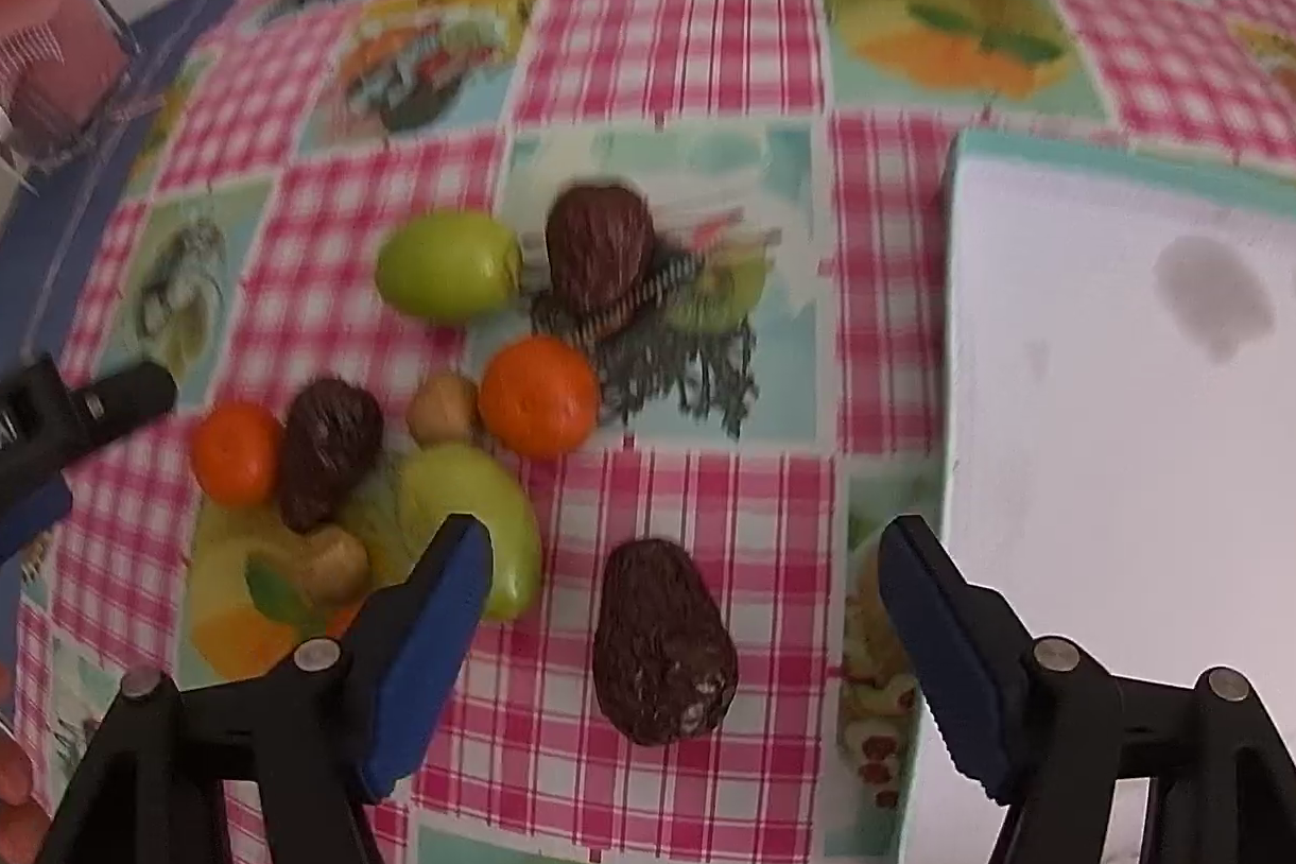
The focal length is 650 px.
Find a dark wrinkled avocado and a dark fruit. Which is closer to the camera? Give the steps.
Dark wrinkled avocado: pixel (661, 638), depth ≈ 14.7 cm
Dark fruit: pixel (597, 226), depth ≈ 18.9 cm
Depths: 14.7 < 18.9
Closer to the camera: dark wrinkled avocado
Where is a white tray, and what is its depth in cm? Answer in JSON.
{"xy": [1222, 418], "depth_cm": 16.0}
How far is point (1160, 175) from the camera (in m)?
0.173
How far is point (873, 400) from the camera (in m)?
0.187
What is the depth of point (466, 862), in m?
0.148
